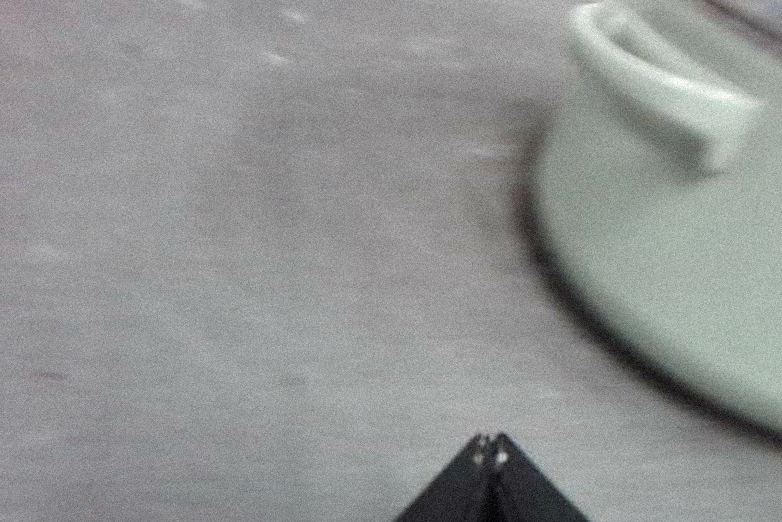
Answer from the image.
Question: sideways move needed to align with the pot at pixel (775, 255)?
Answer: Right: 9.1 centimetres.

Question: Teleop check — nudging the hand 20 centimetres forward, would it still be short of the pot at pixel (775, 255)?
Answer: No.

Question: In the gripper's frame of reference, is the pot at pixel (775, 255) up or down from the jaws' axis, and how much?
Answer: Up: 0.3 centimetres.

